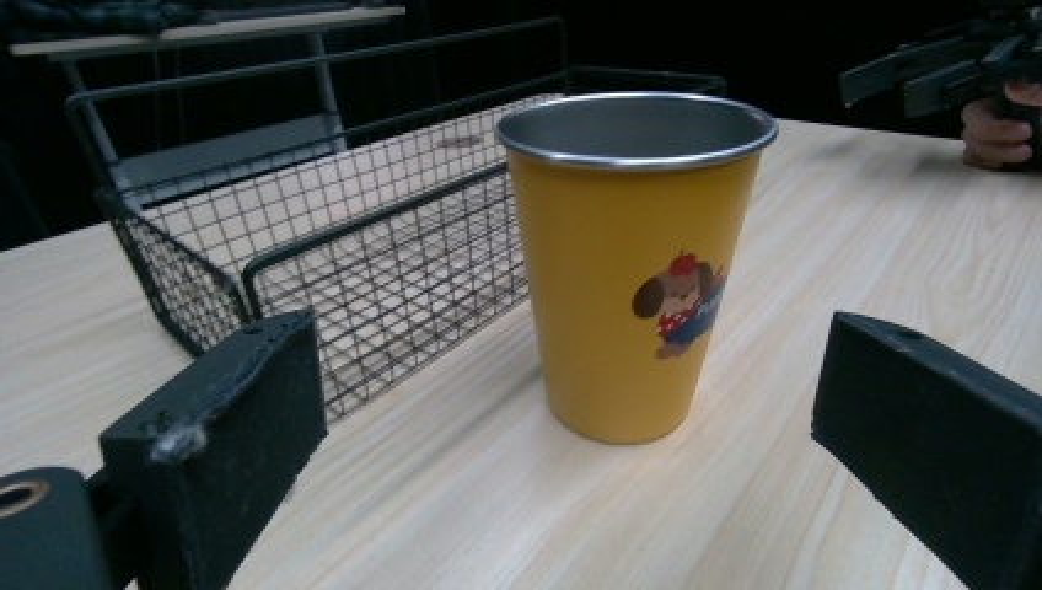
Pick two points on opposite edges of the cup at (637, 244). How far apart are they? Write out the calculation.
Actual size ~ 13.1 cm
Endpoints: (637, 94), (637, 441)
Size in pixels = 441 - 94 = 347 px
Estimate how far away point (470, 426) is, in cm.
21.5
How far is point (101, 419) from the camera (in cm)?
22.9
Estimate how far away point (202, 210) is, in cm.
44.7
